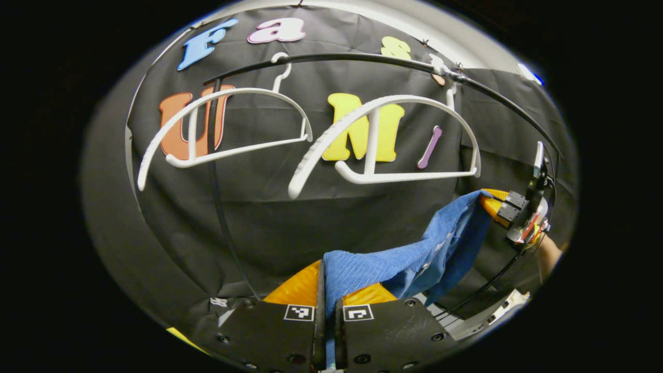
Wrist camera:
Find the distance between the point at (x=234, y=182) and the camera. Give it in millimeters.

487

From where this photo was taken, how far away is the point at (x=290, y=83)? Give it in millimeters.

411

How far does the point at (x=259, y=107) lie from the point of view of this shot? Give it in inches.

16.3

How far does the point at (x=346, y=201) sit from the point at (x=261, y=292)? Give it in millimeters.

853

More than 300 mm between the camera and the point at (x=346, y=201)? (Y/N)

Y

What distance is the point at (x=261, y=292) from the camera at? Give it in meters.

0.788

